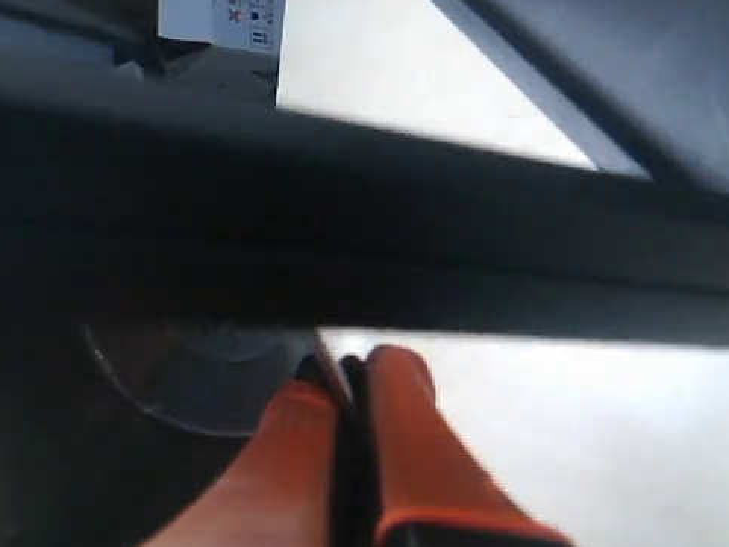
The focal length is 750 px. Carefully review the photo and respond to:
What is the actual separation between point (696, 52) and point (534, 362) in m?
0.326

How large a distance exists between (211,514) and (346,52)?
729mm

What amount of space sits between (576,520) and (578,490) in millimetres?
17

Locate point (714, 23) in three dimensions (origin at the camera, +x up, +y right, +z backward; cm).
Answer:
(5.7, 8.0, -16.8)

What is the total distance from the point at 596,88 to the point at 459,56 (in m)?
0.389

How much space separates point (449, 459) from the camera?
0.086 metres

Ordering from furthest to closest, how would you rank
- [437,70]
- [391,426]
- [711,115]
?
[437,70] > [711,115] > [391,426]

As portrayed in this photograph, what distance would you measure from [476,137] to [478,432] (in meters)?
0.210

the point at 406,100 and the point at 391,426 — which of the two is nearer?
the point at 391,426

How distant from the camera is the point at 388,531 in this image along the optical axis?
0.073 metres

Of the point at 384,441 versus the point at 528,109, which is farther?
the point at 528,109

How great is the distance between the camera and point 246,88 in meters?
2.129

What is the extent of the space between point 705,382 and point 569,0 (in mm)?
231

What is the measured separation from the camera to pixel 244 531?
7.1cm

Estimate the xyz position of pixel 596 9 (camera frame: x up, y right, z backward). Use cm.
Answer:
(7.3, 6.4, -20.2)

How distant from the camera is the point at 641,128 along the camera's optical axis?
0.186 meters

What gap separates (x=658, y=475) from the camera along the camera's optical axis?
393mm

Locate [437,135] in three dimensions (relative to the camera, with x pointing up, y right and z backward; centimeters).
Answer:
(11.1, 5.9, -59.4)

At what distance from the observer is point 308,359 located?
11.0 cm

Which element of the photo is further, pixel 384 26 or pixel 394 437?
pixel 384 26

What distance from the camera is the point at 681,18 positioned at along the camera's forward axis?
176 mm

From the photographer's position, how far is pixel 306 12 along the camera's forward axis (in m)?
0.857

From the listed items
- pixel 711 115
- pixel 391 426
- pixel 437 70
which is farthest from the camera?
pixel 437 70
